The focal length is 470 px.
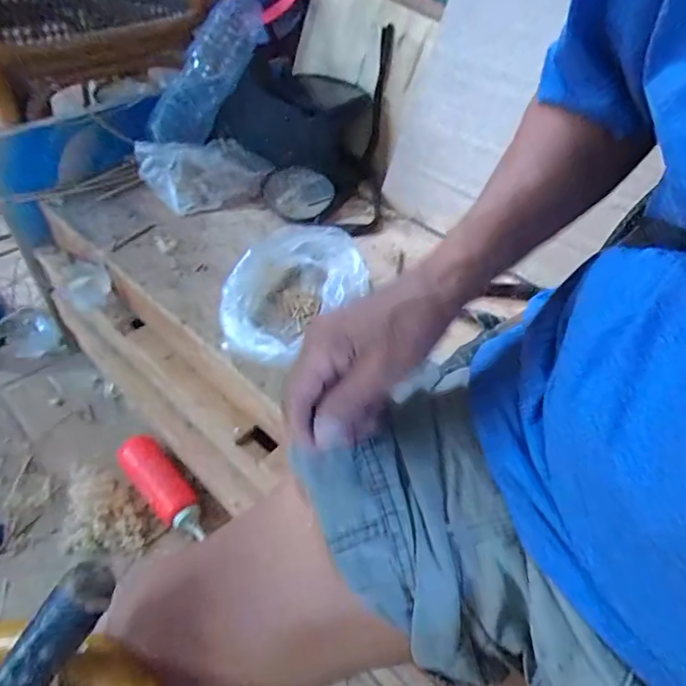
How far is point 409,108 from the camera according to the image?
67.4 centimetres

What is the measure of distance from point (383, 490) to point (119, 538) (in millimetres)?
478

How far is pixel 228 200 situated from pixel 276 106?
16.4 centimetres

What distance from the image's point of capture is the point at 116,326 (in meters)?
0.60

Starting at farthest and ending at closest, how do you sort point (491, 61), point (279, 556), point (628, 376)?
point (491, 61)
point (279, 556)
point (628, 376)

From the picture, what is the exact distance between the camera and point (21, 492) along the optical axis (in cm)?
64.8

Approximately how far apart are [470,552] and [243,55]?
28.87 inches

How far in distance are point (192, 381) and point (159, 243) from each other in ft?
0.60

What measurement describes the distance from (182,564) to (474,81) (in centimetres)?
60.6

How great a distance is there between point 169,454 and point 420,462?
1.631 feet

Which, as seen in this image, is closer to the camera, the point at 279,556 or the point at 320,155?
the point at 279,556

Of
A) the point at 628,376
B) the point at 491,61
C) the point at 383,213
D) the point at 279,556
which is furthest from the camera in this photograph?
the point at 383,213

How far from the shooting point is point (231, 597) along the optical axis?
0.940 feet

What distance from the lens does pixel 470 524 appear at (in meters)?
0.28

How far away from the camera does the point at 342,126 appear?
69.9 cm

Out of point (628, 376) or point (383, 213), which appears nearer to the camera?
point (628, 376)

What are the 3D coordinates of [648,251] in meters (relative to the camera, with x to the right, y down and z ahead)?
(0.162, -0.049, 0.251)

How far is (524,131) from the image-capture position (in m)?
0.31

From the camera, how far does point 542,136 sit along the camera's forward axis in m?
0.30

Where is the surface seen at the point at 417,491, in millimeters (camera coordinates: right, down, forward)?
(45, 89, 285)

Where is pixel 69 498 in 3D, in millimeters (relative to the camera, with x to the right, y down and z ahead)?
(-371, 211, 641)

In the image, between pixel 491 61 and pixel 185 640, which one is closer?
pixel 185 640

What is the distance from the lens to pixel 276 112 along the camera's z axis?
69.6 cm
